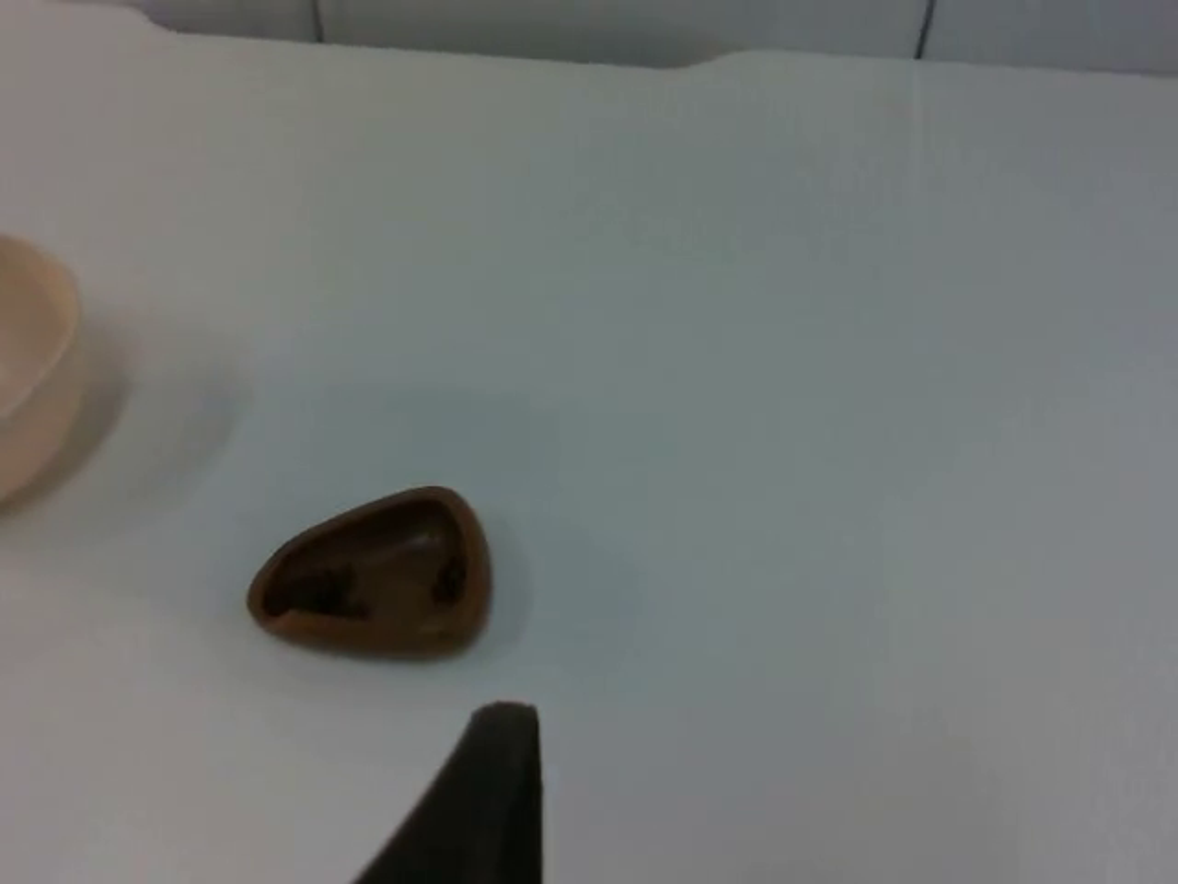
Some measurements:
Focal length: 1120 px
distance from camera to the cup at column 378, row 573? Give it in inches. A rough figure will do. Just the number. 18
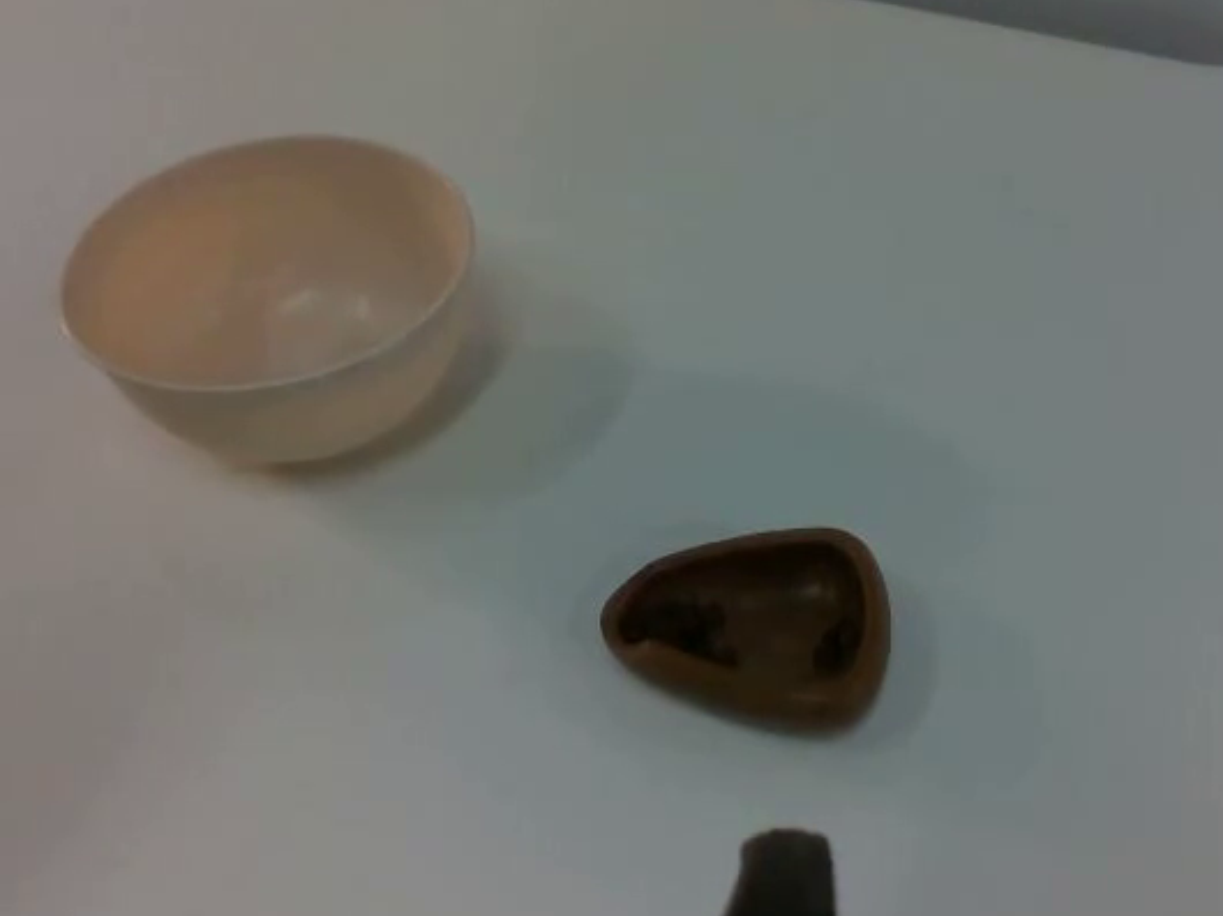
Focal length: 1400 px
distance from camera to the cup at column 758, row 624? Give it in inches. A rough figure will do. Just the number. 19
